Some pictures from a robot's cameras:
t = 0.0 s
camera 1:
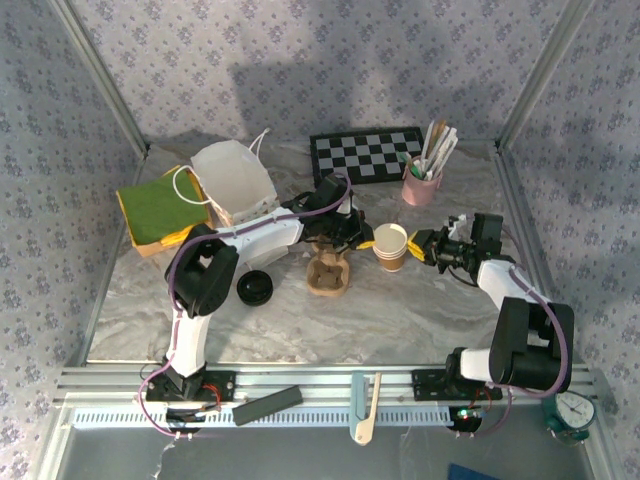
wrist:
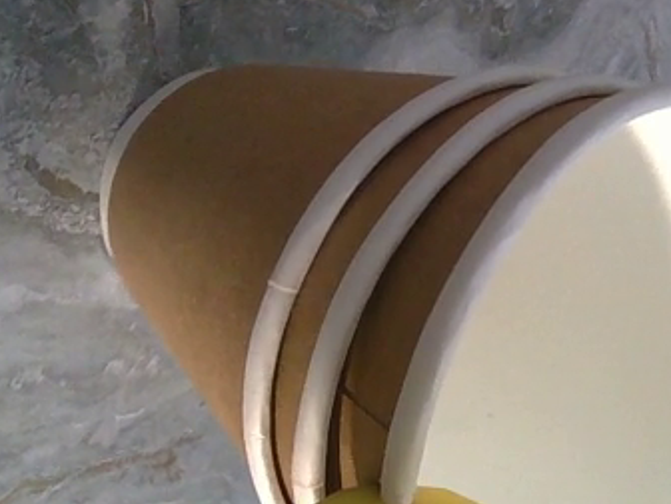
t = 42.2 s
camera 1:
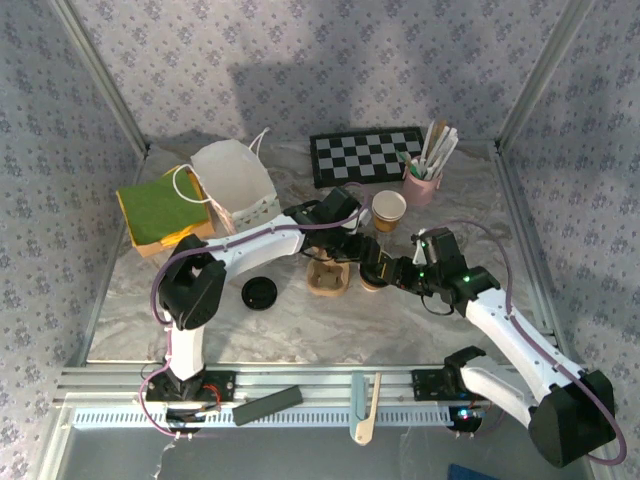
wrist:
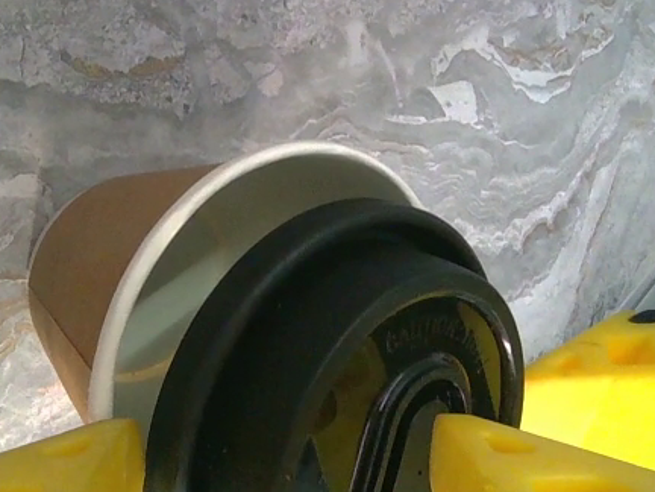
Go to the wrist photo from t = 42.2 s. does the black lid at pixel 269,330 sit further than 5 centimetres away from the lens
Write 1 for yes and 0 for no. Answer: 1
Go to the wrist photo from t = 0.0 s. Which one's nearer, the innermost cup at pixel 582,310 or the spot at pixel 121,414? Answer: the innermost cup at pixel 582,310
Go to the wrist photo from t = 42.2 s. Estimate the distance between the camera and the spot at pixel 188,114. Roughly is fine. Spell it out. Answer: nineteen centimetres
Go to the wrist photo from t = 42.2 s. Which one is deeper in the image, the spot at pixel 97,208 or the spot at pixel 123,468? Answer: the spot at pixel 97,208
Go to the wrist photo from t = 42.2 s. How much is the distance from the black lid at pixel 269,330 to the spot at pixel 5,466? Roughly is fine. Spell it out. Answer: four centimetres
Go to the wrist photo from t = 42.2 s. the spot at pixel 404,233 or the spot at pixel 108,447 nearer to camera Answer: the spot at pixel 108,447
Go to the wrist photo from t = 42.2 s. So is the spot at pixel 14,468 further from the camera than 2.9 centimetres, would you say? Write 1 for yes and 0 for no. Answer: 1
